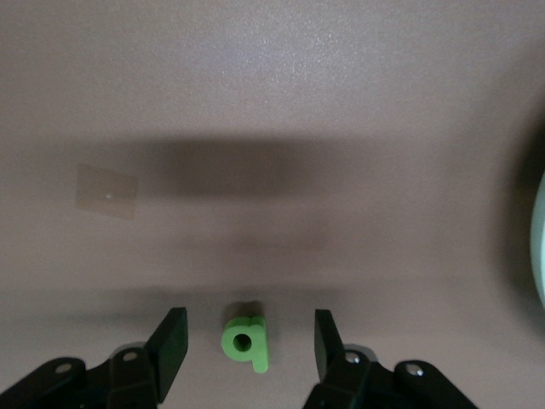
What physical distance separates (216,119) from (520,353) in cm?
21.1

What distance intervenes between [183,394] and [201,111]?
0.165m

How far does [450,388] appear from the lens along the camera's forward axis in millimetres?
96

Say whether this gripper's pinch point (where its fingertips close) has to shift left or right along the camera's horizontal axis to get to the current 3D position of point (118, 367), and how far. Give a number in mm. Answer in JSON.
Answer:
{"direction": "left", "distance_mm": 41}

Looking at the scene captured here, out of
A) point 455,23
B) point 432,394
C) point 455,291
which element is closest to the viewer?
point 432,394

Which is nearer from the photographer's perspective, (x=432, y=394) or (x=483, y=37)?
(x=432, y=394)

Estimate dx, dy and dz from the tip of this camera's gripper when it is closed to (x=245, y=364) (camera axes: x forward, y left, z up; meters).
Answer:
(0.028, 0.006, -0.033)

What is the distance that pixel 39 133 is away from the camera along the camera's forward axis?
0.156 metres

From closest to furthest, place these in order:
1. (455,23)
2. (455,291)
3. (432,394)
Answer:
(432,394) → (455,23) → (455,291)

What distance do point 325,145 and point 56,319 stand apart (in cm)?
17.6

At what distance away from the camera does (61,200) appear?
16.5cm

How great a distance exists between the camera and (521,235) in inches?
6.58

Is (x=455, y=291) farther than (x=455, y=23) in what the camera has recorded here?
Yes

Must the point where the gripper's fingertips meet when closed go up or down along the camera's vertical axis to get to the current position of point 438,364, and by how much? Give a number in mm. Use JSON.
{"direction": "down", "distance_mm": 32}

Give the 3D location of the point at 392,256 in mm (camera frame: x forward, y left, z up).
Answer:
(172, -62, -27)

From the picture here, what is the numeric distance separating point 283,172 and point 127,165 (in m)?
0.076

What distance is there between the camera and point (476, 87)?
0.492 ft

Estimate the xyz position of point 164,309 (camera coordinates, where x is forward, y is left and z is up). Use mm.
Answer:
(182, 61, -57)

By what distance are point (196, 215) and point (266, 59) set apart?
82 mm

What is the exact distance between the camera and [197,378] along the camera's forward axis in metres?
0.194

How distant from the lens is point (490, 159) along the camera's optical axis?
15.8 cm

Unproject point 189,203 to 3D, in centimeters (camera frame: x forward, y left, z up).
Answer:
(16.5, 4.3, 0.1)

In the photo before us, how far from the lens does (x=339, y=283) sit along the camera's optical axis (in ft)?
0.580

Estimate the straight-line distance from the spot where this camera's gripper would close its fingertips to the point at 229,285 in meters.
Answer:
0.026

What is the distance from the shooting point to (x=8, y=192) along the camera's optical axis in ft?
0.538

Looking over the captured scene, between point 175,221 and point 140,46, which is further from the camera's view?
point 175,221

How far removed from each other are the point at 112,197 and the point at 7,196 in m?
0.054
